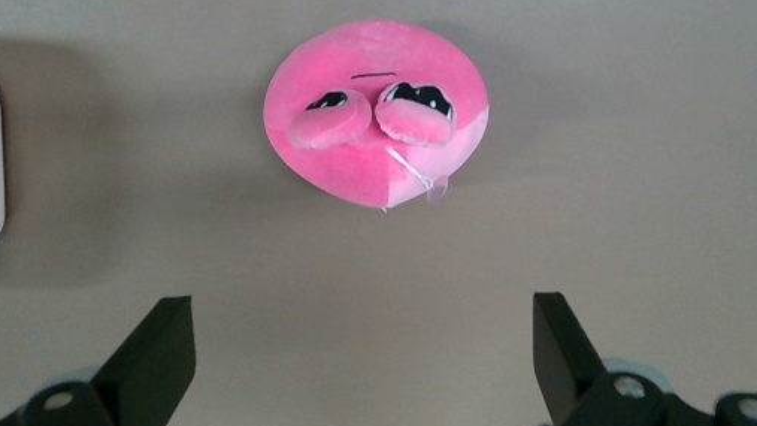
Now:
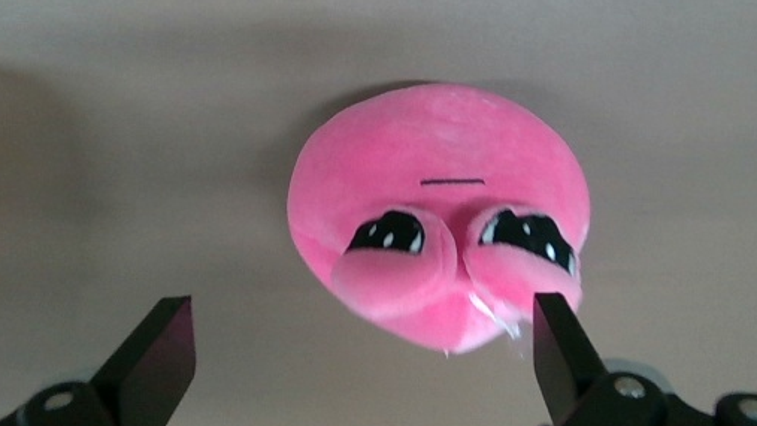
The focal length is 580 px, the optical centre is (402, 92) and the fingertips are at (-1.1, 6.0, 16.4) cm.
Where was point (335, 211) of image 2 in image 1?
[293, 105]
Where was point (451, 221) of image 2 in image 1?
[369, 96]
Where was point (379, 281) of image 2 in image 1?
[314, 122]
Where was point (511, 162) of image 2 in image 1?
[417, 62]
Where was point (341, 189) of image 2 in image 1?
[297, 90]
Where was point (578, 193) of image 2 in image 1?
[473, 88]
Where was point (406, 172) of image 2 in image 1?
[341, 72]
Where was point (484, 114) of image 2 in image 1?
[400, 34]
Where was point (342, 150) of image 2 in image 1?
[298, 65]
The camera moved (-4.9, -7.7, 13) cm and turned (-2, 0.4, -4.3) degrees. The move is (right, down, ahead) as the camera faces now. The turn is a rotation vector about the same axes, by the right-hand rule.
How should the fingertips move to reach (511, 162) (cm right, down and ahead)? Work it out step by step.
Match in image 1: (417, 62)
Lens distortion: small
With the camera's turn undone = (417, 62) rotated by (2, -0.4, 4.3) degrees = (416, 43)
Disparity in y = 43 - 162 = -119 px
Pixels from centre = 43 - 92 = -49 px
Depth = (focal length × move down - pixels from centre × move ahead) / disparity = (580 × (-7.7) - (-49) × 13) / (-119) = (-4466 - (-637)) / (-119) = -3829 / (-119) = 32.2 cm
Right of the camera = (x - centre x) × depth / focal length = (511 - 402) × 32.2 / 580 = 6.1 cm
Down from the camera = (y - centre y) × depth / focal length = (162 - 92) × 32.2 / 580 = 3.9 cm
Offset = (right, down, depth) - fingertips = (6.1, 3.9, 32.2) - (-1.1, 6.0, 16.4) = (7.2, -2.1, 15.8) cm
Is that point where the fingertips would close? no
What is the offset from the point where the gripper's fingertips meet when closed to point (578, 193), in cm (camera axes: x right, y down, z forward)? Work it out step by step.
Match in image 1: (473, 88)
Lens distortion: small
With the camera's turn undone = (473, 88) rotated by (2, -0.4, 4.3) degrees = (470, 73)
Disparity in y = 73 - 193 = -120 px
Pixels from centre = 73 - 92 = -19 px
Depth = (focal length × move down - pixels from centre × move ahead) / disparity = (580 × (-7.7) - (-19) × 13) / (-120) = (-4466 - (-247)) / (-120) = -4219 / (-120) = 35.2 cm
Right of the camera = (x - centre x) × depth / focal length = (578 - 402) × 35.2 / 580 = 10.7 cm
Down from the camera = (y - centre y) × depth / focal length = (193 - 92) × 35.2 / 580 = 6.1 cm
Offset = (right, down, depth) - fingertips = (10.7, 6.1, 35.2) - (-1.1, 6.0, 16.4) = (11.8, 0.1, 18.8) cm
Is that point where the fingertips would close? no
